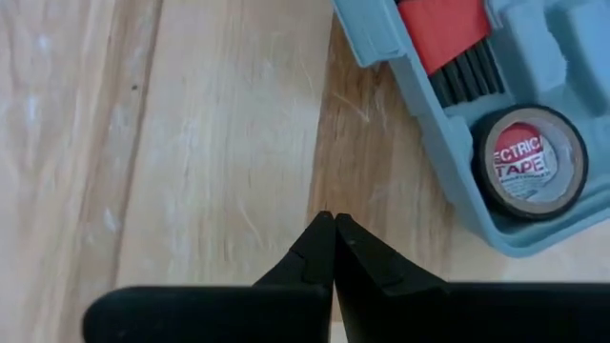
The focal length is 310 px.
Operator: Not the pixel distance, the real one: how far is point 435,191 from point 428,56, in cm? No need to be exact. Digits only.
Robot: 6
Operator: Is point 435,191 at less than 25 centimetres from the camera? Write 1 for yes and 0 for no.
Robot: 1
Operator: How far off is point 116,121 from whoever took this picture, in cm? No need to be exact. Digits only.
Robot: 12
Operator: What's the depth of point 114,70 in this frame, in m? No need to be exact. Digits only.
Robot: 0.12
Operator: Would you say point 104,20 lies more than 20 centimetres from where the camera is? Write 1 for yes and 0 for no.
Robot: 0
